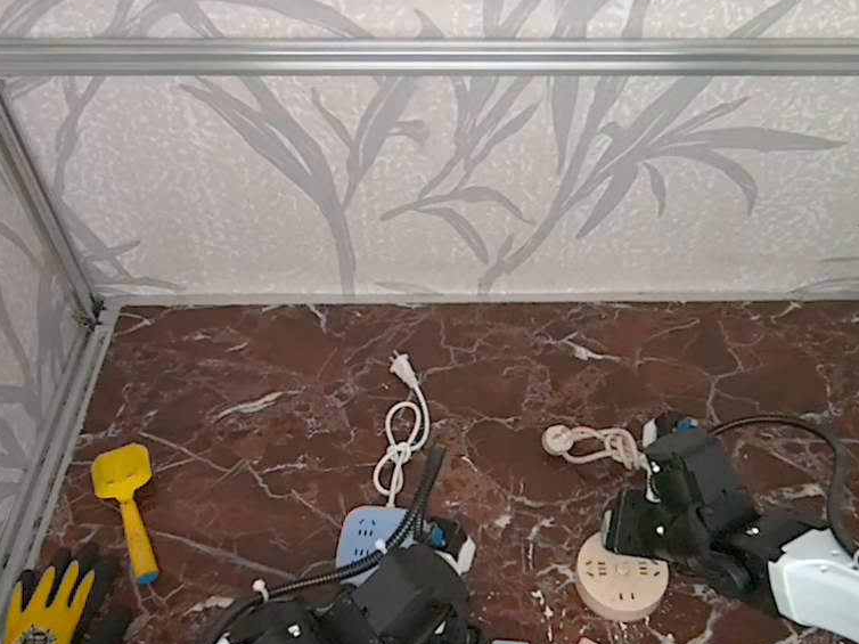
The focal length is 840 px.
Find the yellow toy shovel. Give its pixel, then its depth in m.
(116, 474), 1.026 m
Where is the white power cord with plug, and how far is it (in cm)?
(407, 424), 109.7 cm
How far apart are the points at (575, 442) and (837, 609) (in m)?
0.491
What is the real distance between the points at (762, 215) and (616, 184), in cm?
22.3
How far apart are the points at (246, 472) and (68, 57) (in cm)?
52.8
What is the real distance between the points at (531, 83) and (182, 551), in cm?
69.7
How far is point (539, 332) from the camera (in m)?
1.209
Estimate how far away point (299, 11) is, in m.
0.944
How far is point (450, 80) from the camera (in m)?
1.016
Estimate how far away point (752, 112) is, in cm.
105.4
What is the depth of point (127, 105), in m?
1.033
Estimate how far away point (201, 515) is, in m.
1.014
